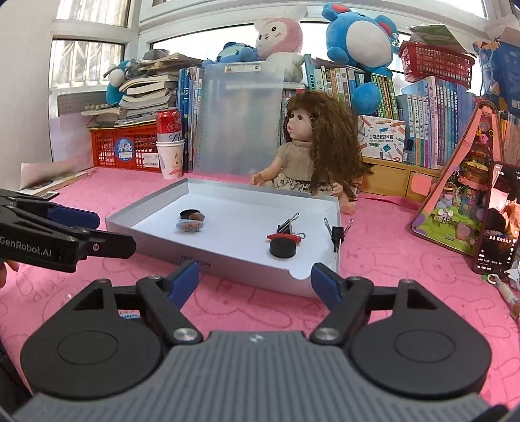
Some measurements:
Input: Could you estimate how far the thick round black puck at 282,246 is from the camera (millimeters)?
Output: Approx. 300 mm
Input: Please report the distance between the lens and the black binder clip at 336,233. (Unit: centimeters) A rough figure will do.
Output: Approx. 29 cm
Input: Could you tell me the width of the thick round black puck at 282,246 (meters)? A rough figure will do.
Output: Approx. 0.03 m
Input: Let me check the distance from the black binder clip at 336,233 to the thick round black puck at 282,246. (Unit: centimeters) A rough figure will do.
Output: Approx. 7 cm
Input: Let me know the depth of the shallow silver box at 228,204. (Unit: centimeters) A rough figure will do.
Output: Approx. 44 cm
